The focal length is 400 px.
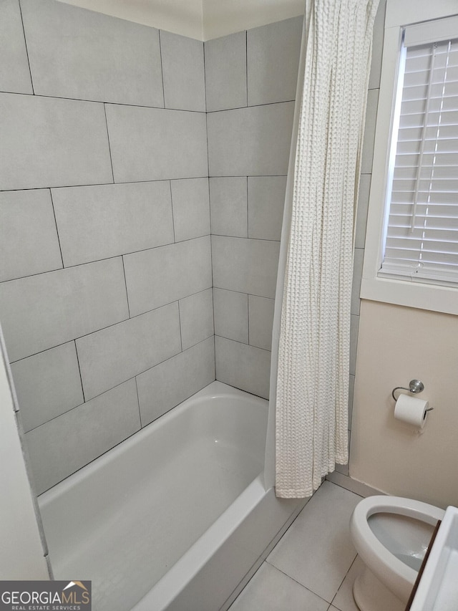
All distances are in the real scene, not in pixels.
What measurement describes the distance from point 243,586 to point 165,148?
185cm

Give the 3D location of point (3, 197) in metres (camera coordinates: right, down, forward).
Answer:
(-0.72, -0.34, 1.27)

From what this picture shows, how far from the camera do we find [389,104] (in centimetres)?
142

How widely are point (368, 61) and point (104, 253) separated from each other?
118 centimetres

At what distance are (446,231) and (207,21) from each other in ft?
4.49

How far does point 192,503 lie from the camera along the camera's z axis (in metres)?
1.88

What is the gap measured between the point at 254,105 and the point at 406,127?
652 mm

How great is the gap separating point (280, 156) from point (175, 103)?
52cm

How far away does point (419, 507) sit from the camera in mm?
1534

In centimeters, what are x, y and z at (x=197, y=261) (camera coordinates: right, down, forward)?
(-16, -23, 207)

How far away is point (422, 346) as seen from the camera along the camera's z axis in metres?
1.60

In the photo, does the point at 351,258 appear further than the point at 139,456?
No

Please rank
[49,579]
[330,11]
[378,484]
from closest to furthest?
[49,579] → [330,11] → [378,484]

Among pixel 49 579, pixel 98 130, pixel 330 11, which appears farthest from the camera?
pixel 98 130

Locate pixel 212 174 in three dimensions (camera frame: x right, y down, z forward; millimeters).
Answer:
(-80, -653, 2000)

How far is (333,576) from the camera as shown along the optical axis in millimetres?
1652

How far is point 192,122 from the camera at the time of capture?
186cm

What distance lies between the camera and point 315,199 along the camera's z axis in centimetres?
138

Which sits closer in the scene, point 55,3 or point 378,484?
point 55,3

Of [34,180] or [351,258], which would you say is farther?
[351,258]

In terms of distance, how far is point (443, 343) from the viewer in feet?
5.07

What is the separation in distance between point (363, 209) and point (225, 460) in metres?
1.45

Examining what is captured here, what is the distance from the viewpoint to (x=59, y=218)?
1.42 meters
